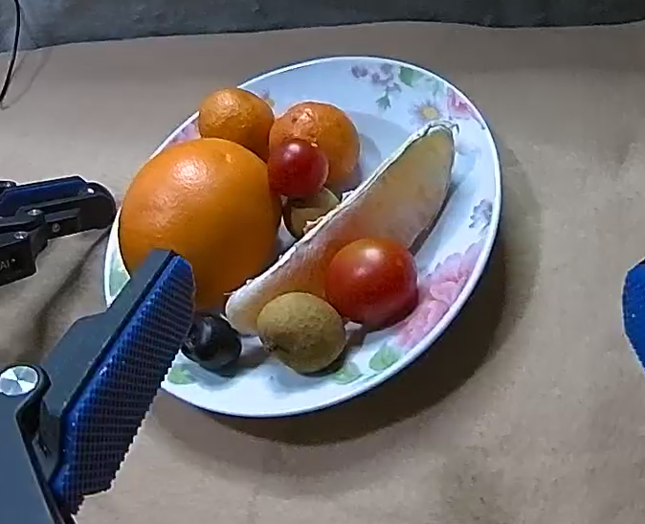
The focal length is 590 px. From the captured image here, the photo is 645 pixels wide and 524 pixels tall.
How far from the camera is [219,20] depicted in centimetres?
37.6

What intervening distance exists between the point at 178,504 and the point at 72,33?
38.8 centimetres

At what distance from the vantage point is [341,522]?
7.56 inches

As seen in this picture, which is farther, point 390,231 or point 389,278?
point 390,231

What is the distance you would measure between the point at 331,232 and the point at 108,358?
0.136 meters

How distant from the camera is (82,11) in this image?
1.349ft

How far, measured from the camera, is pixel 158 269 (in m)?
0.114

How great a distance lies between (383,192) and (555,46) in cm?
14.7

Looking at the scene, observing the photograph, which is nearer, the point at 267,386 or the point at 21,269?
the point at 267,386

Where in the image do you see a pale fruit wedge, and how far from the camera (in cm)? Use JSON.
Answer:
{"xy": [381, 199], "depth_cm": 21.9}

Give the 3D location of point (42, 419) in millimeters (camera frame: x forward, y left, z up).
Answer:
(80, 42, -26)

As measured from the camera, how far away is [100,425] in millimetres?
85

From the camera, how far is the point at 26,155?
1.234ft

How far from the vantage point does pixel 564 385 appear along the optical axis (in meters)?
0.192

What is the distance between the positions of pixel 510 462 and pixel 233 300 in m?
0.110

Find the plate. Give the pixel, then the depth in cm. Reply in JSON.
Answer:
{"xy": [477, 148], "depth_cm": 22.4}

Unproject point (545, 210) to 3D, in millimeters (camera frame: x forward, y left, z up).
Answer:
(230, -91, 19)

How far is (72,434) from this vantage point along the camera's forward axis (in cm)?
7.8

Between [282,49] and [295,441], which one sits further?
[282,49]
